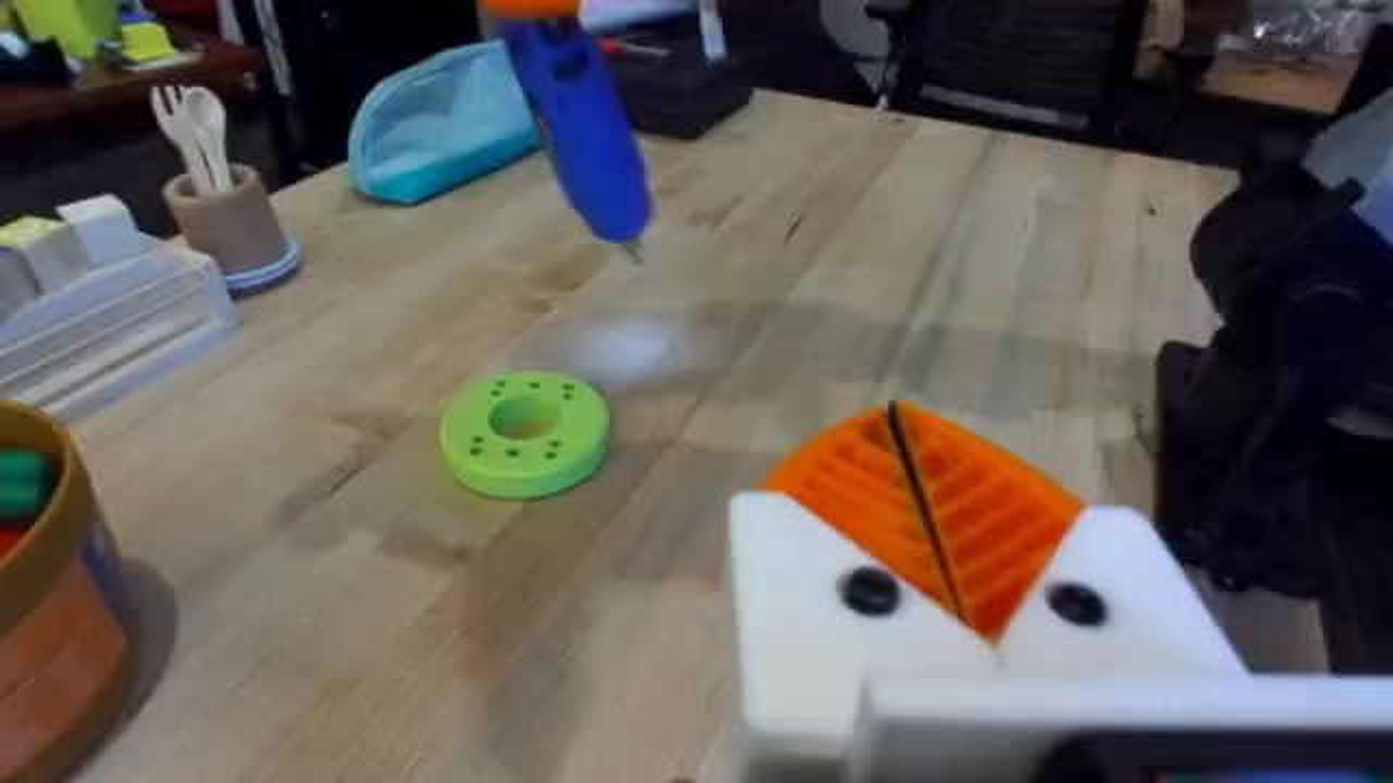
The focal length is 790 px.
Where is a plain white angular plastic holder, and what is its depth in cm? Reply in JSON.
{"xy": [142, 314], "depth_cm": 46.9}
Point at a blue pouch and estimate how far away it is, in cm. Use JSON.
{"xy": [442, 122], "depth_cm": 67.9}
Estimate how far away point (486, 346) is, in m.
0.50
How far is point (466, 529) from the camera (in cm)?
38.2
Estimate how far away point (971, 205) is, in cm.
69.9
